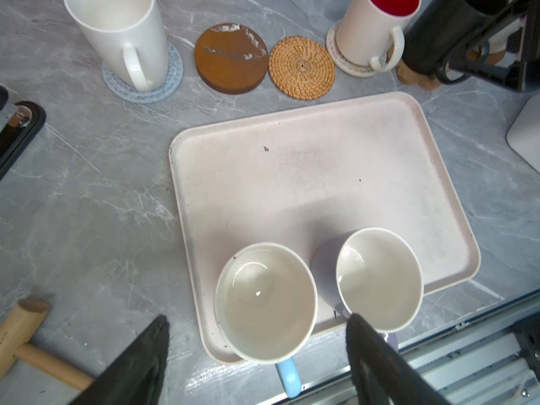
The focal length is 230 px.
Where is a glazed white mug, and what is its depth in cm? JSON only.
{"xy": [373, 23], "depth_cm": 29.9}
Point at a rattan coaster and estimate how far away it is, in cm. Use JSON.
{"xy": [301, 66], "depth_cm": 35.7}
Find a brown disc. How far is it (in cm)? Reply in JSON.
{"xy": [232, 56], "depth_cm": 33.6}
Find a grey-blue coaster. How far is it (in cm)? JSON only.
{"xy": [122, 89], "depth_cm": 31.1}
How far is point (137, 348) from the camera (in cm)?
7.4
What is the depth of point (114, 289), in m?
0.262
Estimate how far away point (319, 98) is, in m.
0.352
